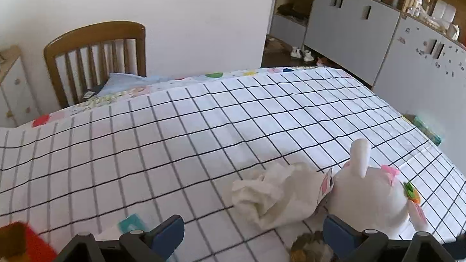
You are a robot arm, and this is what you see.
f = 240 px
Input: open gripper how much for the crumpled white cloth at (x=279, y=197)? Tell me briefly.
Output: Around 11.3 cm across.
Input: Given the wooden chair at (x=96, y=59) and the brown scrunchie at (x=311, y=256), return the one closer to the camera. Tell me briefly.
Output: The closer one is the brown scrunchie.
Input: The white plush rabbit at (x=369, y=200) or the checked tablecloth at (x=192, y=126): which one is nearer the camera? Tell me briefly.
Output: That's the white plush rabbit.
